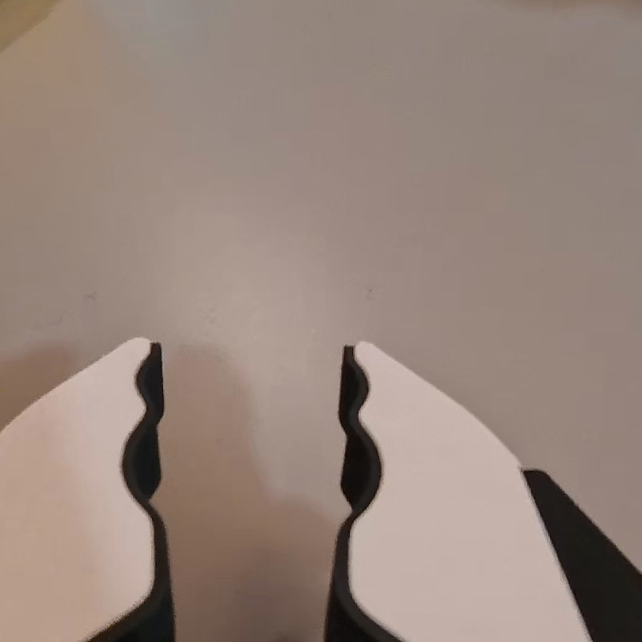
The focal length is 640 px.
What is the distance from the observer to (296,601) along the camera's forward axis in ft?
0.530

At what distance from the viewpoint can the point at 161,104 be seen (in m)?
0.321

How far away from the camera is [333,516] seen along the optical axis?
0.175 m

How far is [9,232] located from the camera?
0.922 ft

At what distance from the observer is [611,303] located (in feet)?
0.671

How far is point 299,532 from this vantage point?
17.3 cm

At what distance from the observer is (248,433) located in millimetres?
196
